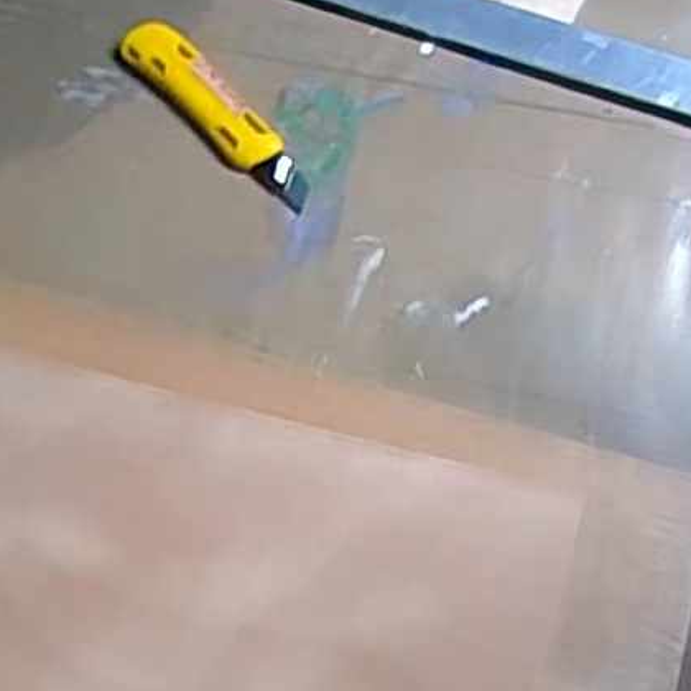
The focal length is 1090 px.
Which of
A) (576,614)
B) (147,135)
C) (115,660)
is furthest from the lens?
(147,135)

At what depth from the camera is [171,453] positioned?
1.933 ft

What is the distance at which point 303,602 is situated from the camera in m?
0.541

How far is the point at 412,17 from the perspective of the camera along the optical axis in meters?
0.699

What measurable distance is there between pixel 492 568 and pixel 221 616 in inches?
5.10

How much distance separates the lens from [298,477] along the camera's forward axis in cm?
56.3

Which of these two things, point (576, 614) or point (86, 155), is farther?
point (86, 155)

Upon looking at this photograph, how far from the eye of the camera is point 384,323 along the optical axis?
0.666m

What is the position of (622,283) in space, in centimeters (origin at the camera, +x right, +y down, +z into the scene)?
(17.0, -3.7, 65.5)

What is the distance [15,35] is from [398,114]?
26.7 cm

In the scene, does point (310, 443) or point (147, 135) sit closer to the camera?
point (310, 443)

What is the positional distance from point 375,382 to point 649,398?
16.1 cm

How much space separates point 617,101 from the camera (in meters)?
0.672

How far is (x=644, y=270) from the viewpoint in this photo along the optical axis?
654 mm

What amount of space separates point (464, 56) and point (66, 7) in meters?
0.273

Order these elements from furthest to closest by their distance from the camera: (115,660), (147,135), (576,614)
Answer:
(147,135) → (576,614) → (115,660)

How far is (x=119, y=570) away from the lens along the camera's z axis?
57.0 cm

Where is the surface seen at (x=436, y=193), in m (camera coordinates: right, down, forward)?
(0.058, -0.096, 0.681)

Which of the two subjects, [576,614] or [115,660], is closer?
[115,660]

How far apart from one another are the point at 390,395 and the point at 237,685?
0.186 metres

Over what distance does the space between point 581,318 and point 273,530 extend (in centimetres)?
22.6

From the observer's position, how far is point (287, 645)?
1.756 ft

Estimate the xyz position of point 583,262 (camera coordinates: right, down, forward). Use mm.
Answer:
(147, -51, 660)
